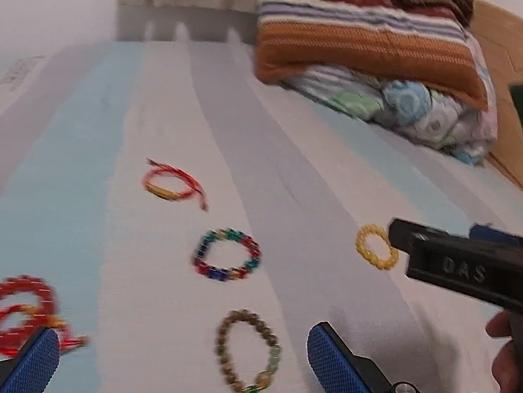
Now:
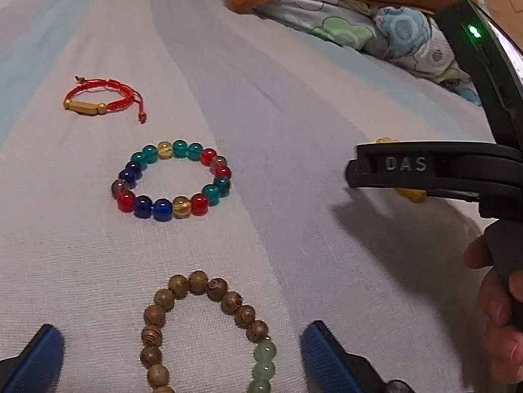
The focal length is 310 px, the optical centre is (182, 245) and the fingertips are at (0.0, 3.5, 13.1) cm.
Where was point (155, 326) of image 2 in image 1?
[221, 335]
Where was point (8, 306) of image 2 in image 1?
[138, 323]
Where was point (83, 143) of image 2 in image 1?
[165, 221]
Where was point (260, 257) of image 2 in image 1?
[276, 305]
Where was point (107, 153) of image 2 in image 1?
[183, 231]
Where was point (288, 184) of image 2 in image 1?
[295, 261]
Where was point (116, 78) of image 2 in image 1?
[180, 167]
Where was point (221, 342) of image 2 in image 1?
[254, 345]
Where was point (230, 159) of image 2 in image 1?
[260, 244]
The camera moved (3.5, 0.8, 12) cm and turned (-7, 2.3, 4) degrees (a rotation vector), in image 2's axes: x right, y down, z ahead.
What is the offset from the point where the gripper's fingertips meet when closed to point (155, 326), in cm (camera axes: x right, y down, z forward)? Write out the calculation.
In image 1: (221, 335)
Lens distortion: too large to triangulate
Estimated depth ≈ 11.3 cm
Right of the camera = (x − centre x) × depth / focal length = (155 − 182) × 11.3 / 310 = -1.0 cm
Down from the camera = (y − centre y) × depth / focal length = (326 − 245) × 11.3 / 310 = 3.0 cm
Offset = (right, down, depth) − fingertips = (-1.0, 3.0, 11.3) − (0.0, 3.5, 13.1) = (-1.0, -0.5, -1.8) cm
Is that point where the fingertips would close? yes
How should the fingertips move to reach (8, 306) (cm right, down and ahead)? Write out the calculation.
In image 1: (138, 323)
Lens distortion: too large to triangulate
Estimated depth ≈ 11.7 cm
Right of the camera ≈ -7.5 cm
Down from the camera ≈ 2.6 cm
Offset = (right, down, depth) − fingertips = (-7.5, 2.6, 11.7) − (0.0, 3.5, 13.1) = (-7.5, -0.9, -1.4) cm
Is that point where the fingertips would close? no
